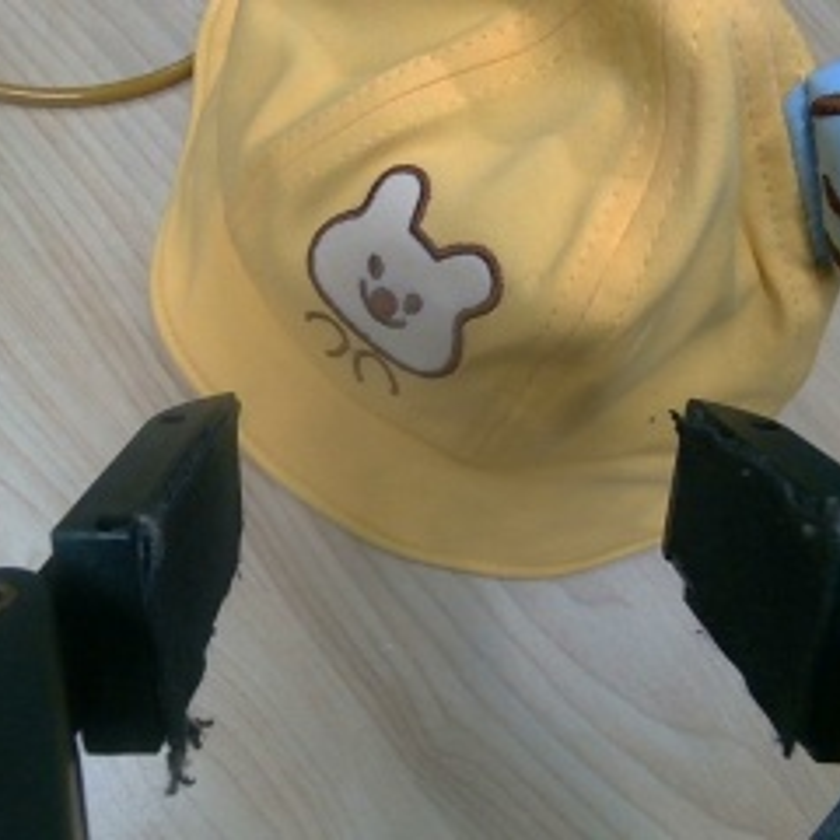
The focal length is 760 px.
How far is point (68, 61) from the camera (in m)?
0.248
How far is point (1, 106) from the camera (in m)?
0.240
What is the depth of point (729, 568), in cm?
8.5
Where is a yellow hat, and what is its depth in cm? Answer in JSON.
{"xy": [498, 264], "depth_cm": 15.1}
